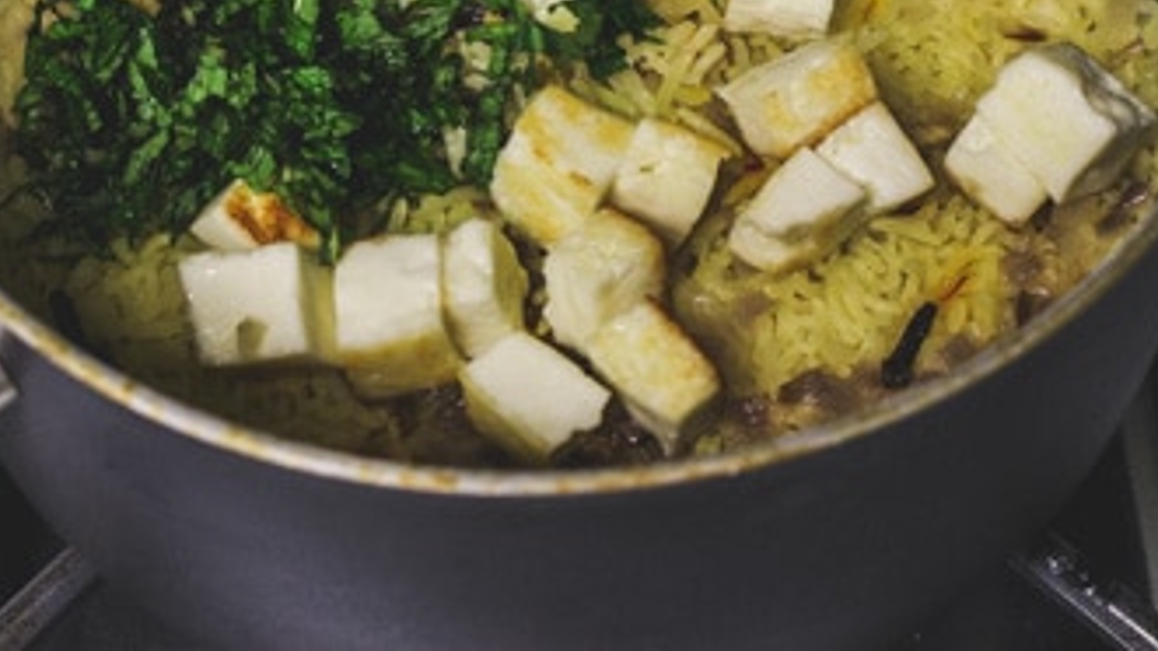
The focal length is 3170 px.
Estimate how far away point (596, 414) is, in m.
0.432
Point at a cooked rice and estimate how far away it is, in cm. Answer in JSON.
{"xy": [788, 334], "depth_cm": 45.3}
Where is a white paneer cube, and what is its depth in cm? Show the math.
Position in the image: (1065, 117)
Endpoints: (998, 75), (1124, 159)
Apparent span = sqrt((1124 - 998)**2 + (159 - 75)**2) = 151 px
Real span ~ 2.1 cm
Distance = focal length * real span / apparent span = 3170 * 2.1 / 151 = 44.1 cm
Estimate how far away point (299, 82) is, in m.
0.460
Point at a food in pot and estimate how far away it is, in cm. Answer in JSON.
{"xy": [558, 64], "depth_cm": 47.2}
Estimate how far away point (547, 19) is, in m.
0.473
